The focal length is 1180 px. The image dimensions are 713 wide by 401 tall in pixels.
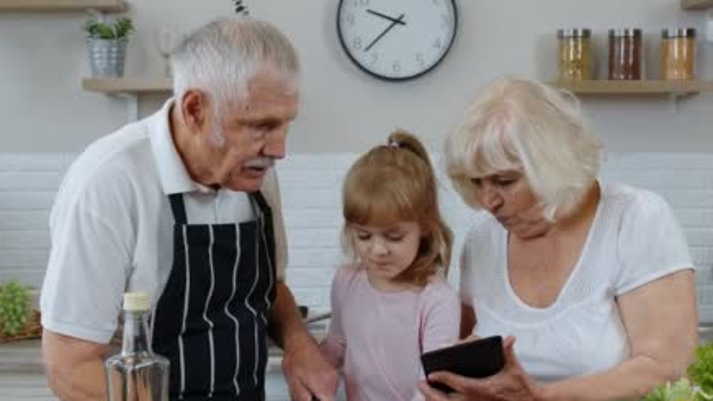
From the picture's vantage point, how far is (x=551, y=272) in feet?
7.58

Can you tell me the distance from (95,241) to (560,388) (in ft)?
2.88

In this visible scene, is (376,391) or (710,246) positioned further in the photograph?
(710,246)

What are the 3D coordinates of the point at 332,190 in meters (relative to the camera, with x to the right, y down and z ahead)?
(-0.09, -0.04, 4.36)

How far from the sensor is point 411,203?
8.29ft

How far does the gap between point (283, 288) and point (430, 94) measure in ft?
6.26

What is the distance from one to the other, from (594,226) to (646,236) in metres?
0.11

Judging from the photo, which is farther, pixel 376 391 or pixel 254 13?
pixel 254 13

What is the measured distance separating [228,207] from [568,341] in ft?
2.30

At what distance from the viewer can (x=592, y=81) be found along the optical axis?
165 inches

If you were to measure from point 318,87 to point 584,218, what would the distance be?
7.10 ft

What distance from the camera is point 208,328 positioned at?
2.21 m

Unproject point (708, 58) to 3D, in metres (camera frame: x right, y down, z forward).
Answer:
(1.30, -0.53, 4.39)

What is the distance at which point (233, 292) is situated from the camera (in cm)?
227

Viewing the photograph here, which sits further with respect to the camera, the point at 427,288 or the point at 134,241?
the point at 427,288

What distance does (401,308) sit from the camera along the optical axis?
2.59m

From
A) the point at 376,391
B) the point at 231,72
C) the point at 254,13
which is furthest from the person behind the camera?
the point at 254,13

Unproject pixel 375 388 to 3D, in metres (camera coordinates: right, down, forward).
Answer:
(0.04, 0.41, 2.57)

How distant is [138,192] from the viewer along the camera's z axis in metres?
2.10

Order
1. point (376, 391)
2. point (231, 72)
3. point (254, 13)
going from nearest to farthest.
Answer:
point (231, 72), point (376, 391), point (254, 13)

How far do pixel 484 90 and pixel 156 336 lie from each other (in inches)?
31.4

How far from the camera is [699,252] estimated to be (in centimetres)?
439

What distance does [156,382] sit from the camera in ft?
5.12
